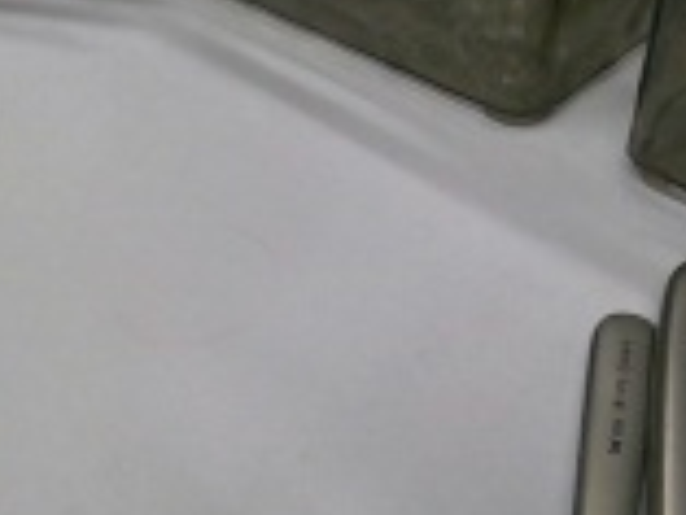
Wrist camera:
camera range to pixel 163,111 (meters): 0.27
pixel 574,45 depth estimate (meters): 0.25
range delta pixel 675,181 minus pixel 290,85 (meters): -0.05
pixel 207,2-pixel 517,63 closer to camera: pixel 517,63
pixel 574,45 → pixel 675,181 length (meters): 0.05
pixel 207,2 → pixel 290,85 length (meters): 0.06
